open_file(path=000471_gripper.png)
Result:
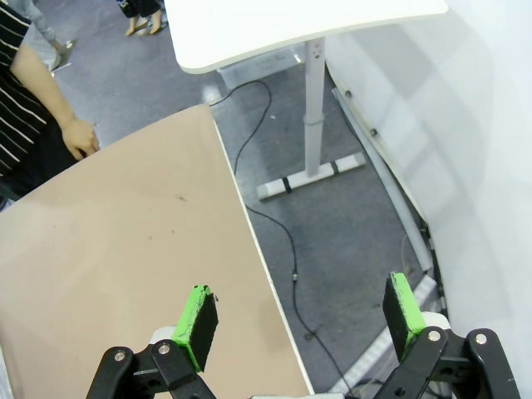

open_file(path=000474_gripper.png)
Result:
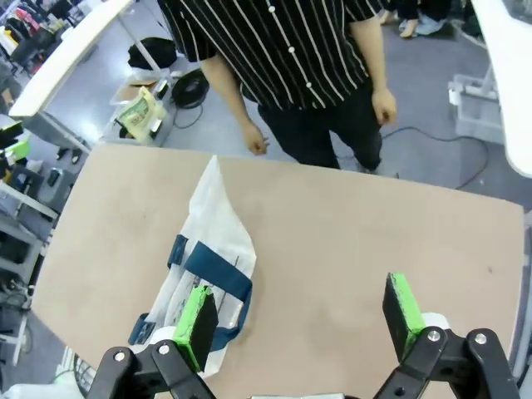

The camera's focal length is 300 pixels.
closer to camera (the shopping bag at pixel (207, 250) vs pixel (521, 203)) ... shopping bag at pixel (207, 250)
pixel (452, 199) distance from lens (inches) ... 19.4
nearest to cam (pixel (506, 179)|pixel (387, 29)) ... pixel (506, 179)
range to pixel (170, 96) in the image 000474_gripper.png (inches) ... 92.5
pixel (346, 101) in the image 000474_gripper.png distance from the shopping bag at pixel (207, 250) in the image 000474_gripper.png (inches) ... 23.0
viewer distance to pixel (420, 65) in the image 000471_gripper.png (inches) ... 31.4
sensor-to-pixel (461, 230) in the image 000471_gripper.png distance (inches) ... 33.9
